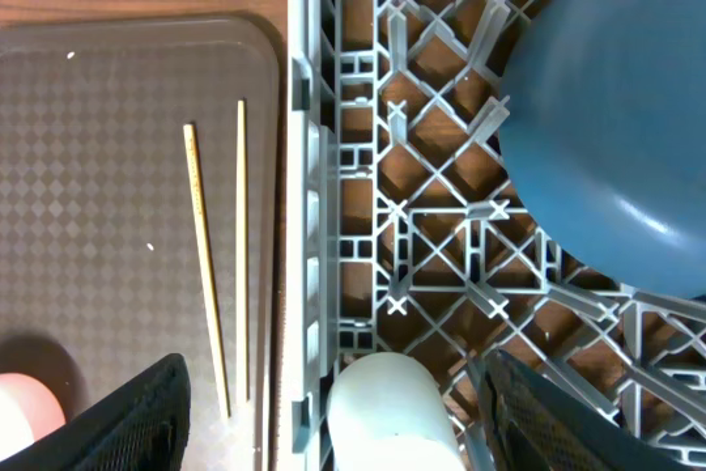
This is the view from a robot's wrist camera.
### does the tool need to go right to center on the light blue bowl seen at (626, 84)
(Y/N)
Y

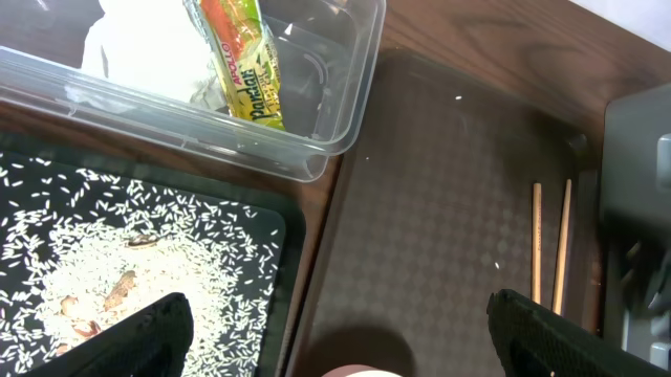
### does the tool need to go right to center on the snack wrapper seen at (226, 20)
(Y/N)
N

